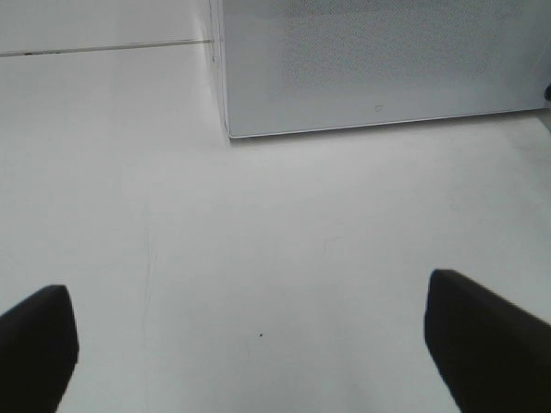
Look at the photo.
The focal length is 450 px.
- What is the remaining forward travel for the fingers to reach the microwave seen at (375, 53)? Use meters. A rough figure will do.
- 0.39 m
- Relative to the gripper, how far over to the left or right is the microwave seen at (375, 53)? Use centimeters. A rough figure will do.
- 13 cm to the right
